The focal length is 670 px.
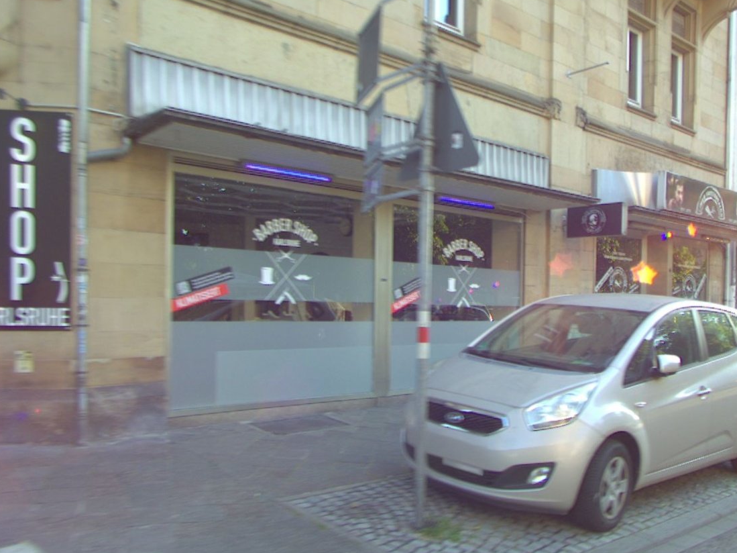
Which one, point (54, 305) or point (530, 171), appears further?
point (530, 171)

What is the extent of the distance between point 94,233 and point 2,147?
1092 mm

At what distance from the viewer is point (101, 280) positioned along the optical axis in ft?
21.3

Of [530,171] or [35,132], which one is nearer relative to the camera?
[35,132]

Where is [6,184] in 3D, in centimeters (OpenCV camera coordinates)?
(-340, -83, 631)

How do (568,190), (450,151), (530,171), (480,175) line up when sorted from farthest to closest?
(568,190) → (530,171) → (480,175) → (450,151)

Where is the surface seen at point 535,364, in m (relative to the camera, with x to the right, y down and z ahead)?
(1.23, 0.63, 4.90)

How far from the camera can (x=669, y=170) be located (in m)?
11.6

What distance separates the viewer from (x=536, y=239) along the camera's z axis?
1094cm

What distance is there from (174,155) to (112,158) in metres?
0.68

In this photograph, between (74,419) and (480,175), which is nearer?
(74,419)

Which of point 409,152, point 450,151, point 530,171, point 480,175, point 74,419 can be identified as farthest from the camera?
point 530,171

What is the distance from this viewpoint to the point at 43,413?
6.20 m

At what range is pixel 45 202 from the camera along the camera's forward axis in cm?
631

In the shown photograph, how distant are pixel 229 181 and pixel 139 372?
288 cm

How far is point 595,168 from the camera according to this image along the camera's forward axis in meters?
12.0

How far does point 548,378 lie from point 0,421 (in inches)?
195

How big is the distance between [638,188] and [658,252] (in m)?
2.61

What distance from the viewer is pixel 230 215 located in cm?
1313

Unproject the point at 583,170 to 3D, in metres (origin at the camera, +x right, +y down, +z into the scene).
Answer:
(3.77, -1.77, 11.77)

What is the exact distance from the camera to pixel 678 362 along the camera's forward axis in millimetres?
4978

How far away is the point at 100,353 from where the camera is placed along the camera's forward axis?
6.48 meters

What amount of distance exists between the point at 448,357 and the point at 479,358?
1.00 ft
